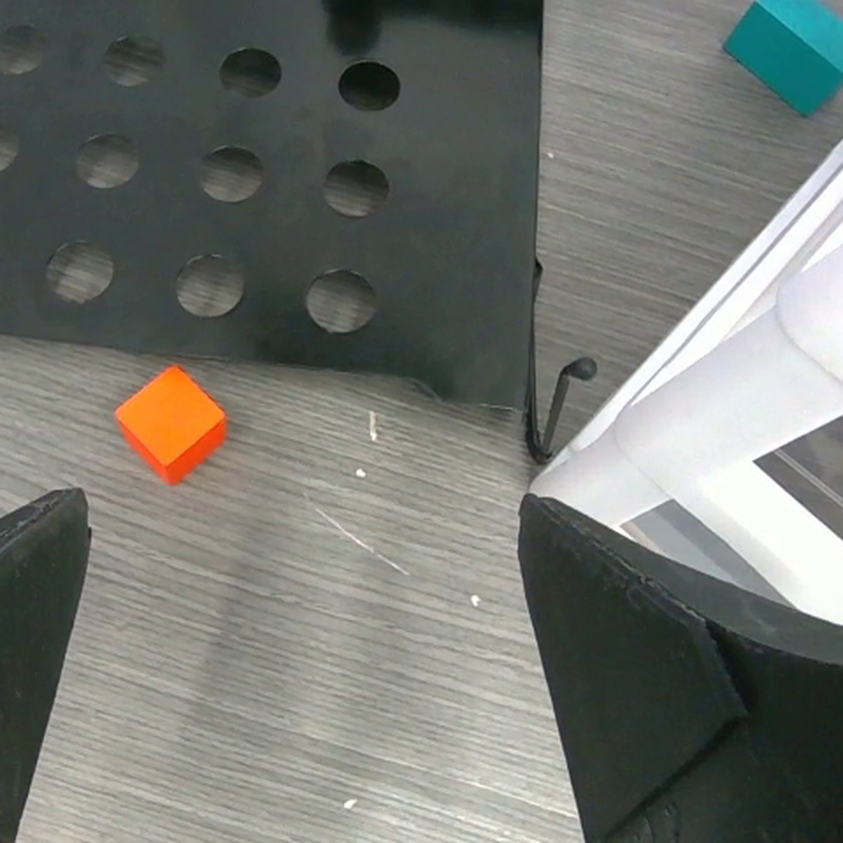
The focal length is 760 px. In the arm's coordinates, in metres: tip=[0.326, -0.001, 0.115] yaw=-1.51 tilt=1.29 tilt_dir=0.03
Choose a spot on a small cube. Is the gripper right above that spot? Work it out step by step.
Small cube: at (172, 420)
Going straight down, the gripper lands at: (273, 609)
Gap right in the picture ≈ -0.034 m
Gap up in the picture ≈ 0.053 m
Picture right, in the arm's axes = (cos(yaw), sin(yaw)) = (cos(-1.51), sin(-1.51)) = (0.061, -0.998)
Picture up, in the arm's axes = (-sin(yaw), cos(yaw)) = (0.998, 0.061)
Move = gap right × picture right + gap up × picture up = -0.034 × (0.061, -0.998) + 0.053 × (0.998, 0.061) = (0.051, 0.037) m
Target = tip + move = (0.326, -0.001) + (0.051, 0.037) = (0.377, 0.036) m
Distance to move = √(0.051² + 0.037²) = 0.063 m
Lined up (within 0.02 m)? 0.063 ≥ 0.02, so no
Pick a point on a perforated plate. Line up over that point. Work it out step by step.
Perforated plate: at (255, 157)
Going straight down, the gripper lands at: (273, 609)
Gap right in the picture ≈ -0.011 m
Gap up in the picture ≈ 0.167 m
Picture right, in the arm's axes = (cos(yaw), sin(yaw)) = (cos(-1.51), sin(-1.51)) = (0.061, -0.998)
Picture up, in the arm's axes = (-sin(yaw), cos(yaw)) = (0.998, 0.061)
Move = gap right × picture right + gap up × picture up = -0.011 × (0.061, -0.998) + 0.167 × (0.998, 0.061) = (0.166, 0.021) m
Target = tip + move = (0.326, -0.001) + (0.166, 0.021) = (0.492, 0.020) m
Distance to move = √(0.166² + 0.021²) = 0.167 m
Already lined up (within 0.02 m)? 0.167 ≥ 0.02, so no
